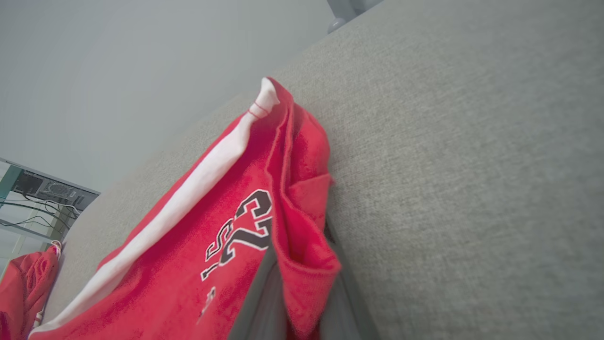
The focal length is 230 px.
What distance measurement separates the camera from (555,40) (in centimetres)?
8.7

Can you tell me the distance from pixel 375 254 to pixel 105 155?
2.716ft

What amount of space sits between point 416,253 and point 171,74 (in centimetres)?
54.5

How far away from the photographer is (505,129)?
8.2 cm

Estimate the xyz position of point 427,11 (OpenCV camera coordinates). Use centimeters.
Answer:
(7.8, -9.8, 13.9)

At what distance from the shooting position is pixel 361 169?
4.30 inches

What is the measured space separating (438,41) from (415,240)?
109 mm

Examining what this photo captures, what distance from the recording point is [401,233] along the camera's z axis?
85 mm

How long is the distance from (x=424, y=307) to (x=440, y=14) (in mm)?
153

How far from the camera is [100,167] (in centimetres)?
70.1

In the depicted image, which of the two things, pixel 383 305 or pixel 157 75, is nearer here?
pixel 383 305

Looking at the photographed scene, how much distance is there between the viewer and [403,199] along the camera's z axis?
0.300ft

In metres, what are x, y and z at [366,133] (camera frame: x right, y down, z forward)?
(0.033, -0.018, 0.118)

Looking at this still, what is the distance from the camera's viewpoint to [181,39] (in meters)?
0.413

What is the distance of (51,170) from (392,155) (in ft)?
3.229

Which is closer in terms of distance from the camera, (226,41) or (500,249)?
(500,249)

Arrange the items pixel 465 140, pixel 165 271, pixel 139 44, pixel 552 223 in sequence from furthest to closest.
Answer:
pixel 139 44, pixel 165 271, pixel 465 140, pixel 552 223

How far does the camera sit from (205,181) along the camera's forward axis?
118 millimetres

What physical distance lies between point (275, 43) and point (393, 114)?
38.4cm

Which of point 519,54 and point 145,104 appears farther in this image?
point 145,104

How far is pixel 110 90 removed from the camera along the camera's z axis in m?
0.494

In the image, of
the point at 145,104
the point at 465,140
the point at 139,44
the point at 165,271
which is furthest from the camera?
the point at 145,104

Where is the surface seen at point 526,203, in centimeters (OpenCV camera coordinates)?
(6.9, 1.0, 6.9)
